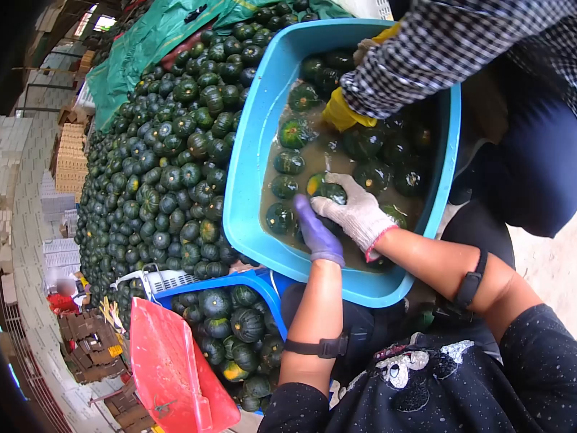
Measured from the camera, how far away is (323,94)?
516 mm

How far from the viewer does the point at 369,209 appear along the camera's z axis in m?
0.33

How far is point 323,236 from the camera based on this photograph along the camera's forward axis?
14.56 inches

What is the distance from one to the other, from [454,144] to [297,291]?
39.8 cm

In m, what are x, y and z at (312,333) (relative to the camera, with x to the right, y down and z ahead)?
(0.034, 0.187, 0.320)

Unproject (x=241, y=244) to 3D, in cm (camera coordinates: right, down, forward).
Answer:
(-11.2, 6.6, 51.5)

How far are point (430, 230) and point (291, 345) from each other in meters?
0.30

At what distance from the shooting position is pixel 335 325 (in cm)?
33.1

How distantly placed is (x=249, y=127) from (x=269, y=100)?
10.0cm

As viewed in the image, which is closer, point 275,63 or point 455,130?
point 455,130

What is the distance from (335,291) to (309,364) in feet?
0.44

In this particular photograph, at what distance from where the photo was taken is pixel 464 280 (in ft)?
0.67

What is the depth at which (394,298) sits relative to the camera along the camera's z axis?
0.35 meters

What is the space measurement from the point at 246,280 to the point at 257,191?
0.24 meters

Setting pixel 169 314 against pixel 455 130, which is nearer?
pixel 455 130

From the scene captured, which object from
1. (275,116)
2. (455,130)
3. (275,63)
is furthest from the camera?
(275,116)

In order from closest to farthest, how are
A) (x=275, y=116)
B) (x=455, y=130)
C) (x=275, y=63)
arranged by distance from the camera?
(x=455, y=130) < (x=275, y=63) < (x=275, y=116)

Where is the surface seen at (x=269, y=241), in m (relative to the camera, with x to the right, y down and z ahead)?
(-0.049, 0.063, 0.568)

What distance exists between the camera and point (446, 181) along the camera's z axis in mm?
298

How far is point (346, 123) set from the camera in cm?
46.5

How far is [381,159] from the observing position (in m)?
0.44

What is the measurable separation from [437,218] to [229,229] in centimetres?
45.3

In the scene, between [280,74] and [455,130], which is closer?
[455,130]
